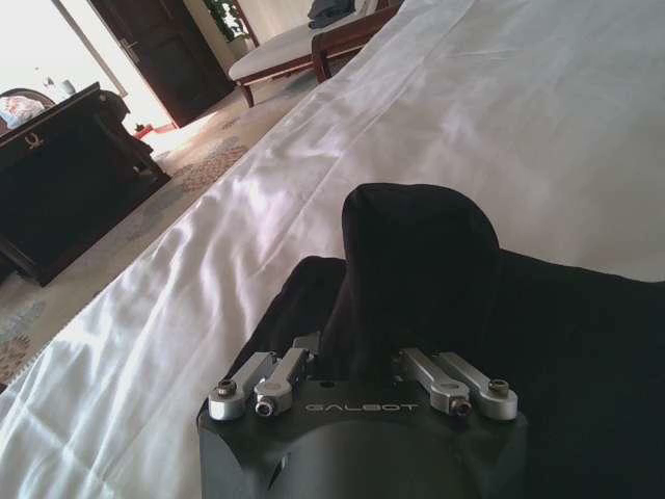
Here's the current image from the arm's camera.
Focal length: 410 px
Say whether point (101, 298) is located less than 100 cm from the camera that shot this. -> yes
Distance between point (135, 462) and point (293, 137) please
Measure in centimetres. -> approximately 51 cm
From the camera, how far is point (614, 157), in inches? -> approximately 13 in
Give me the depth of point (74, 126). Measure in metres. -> approximately 2.71 m
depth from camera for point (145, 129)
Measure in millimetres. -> approximately 4894 mm
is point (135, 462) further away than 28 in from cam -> no
